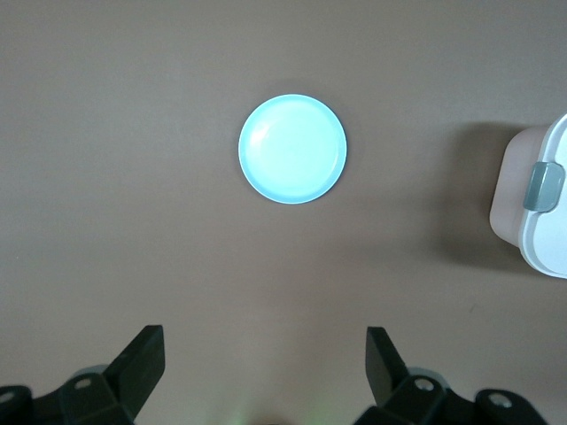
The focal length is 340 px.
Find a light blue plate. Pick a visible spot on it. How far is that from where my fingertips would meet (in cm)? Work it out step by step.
Where the fingertips would meet: pixel (264, 346), depth ≈ 16.4 cm
Light blue plate: pixel (292, 146), depth ≈ 60.0 cm
Ahead = object depth − fingertip depth = 60.0 − 16.4 = 43.6 cm
Right of the fingertips ≈ 2.2 cm
Down from the fingertips ≈ -18.4 cm
Straight-line distance = √(ahead² + right² + down²) = √(43.6² + 2.2² + (-18.4)²) = 47.4 cm
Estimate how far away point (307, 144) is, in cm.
59.9
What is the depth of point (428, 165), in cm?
59.9
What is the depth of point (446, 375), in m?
0.67
